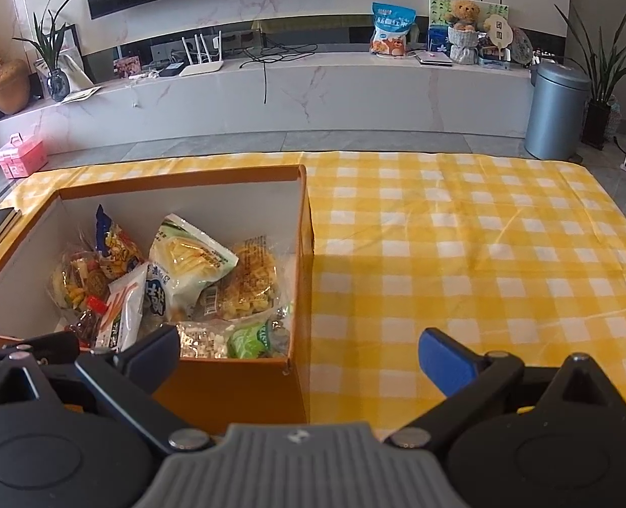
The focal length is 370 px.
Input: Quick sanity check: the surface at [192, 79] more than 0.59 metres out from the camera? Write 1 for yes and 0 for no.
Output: 1
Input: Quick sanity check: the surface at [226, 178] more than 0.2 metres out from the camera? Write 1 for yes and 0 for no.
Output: 1
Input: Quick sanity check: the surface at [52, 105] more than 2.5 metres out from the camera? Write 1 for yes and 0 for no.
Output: 0
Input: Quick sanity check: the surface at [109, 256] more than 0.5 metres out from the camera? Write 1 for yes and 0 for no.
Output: 0
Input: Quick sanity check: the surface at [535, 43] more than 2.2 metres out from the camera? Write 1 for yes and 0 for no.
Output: 0
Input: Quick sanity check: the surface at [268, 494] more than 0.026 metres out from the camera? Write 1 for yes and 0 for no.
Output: 1
